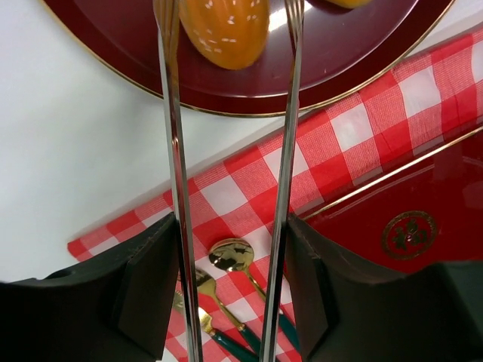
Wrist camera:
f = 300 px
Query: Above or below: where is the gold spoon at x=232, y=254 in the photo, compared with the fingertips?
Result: Below
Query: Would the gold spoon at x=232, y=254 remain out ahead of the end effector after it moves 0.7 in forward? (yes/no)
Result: Yes
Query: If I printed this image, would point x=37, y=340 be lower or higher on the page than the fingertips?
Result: Lower
